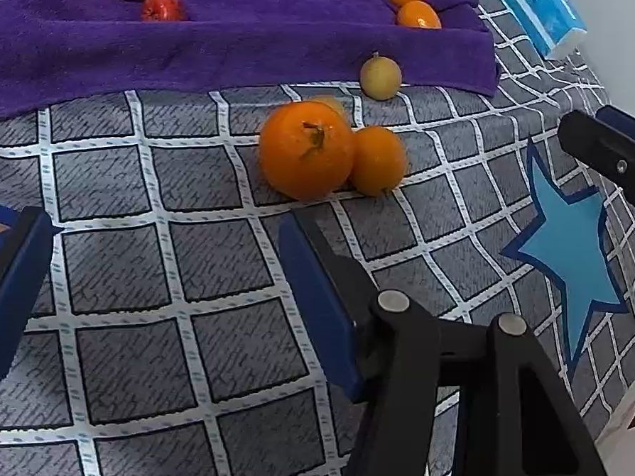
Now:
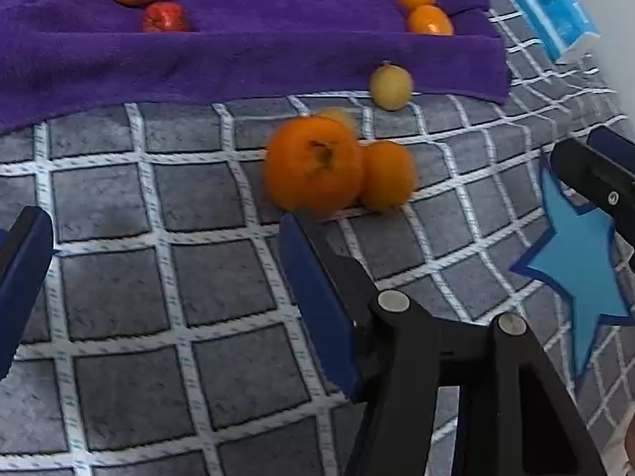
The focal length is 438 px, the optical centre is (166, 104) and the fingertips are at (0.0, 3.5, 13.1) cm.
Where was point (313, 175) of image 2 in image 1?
[305, 157]
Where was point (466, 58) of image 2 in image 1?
[454, 51]
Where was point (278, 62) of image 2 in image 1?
[272, 52]
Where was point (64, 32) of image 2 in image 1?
[67, 20]
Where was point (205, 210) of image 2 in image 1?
[203, 191]
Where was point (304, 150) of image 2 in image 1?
[296, 134]
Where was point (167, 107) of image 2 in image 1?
[166, 94]
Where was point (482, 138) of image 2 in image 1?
[471, 128]
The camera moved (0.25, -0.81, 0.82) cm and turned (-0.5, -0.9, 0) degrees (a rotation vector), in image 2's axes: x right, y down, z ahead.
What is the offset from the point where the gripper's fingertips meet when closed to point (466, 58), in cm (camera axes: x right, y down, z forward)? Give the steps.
Match in image 1: (454, 51)
Lens distortion: too large to triangulate
Estimated depth ≈ 24.4 cm
Right of the camera ≈ 20.3 cm
Down from the camera ≈ -3.1 cm
From the fingertips = (right, down, depth) − fingertips = (20.3, -3.1, 24.4) − (0.0, 3.5, 13.1) = (20.3, -6.6, 11.3) cm
Between the fingers? no
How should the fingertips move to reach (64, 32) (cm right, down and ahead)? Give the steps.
Match in image 1: (67, 20)
Lens distortion: small
With the camera's turn undone = (67, 20) rotated by (0.5, 0.9, 0) degrees = (74, 16)
Parallax in y = 16 − 32 = -16 px
Pixels from centre = 16 − 104 = -88 px
Depth = (focal length × move down − pixels from centre × move ahead) ÷ parallax = (438 × (-0.81) − (-88) × 0.82) ÷ (-16) = (-354.78 − (-72.16)) ÷ (-16) = -282.62 ÷ (-16) = 17.7 cm
Right of the camera = (x − centre x) × depth ÷ focal length = (64 − 166) × 17.7 ÷ 438 = -4.1 cm
Down from the camera = (y − centre y) × depth ÷ focal length = (32 − 104) × 17.7 ÷ 438 = -2.9 cm
From the fingertips = (right, down, depth) − fingertips = (-4.1, -2.9, 17.7) − (0.0, 3.5, 13.1) = (-4.1, -6.4, 4.6) cm
Between the fingers? no
